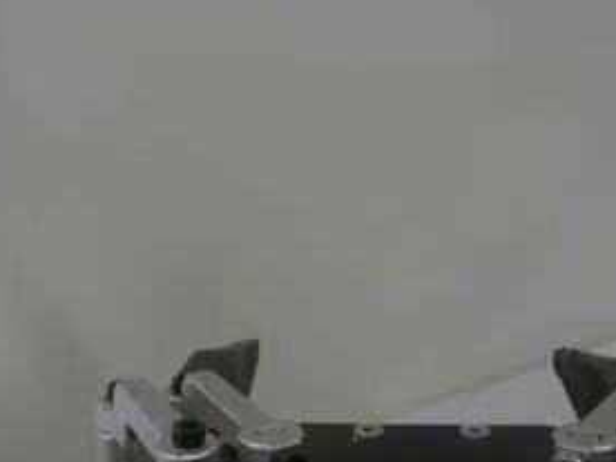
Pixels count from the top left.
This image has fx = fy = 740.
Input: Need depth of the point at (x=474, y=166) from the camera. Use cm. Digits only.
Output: 64.1
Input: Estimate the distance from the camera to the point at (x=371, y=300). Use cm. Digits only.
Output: 69.2
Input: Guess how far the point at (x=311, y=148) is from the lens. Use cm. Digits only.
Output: 64.9
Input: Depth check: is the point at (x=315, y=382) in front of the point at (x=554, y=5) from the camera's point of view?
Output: No.
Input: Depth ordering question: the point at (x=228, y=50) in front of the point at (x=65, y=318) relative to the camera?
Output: Yes.
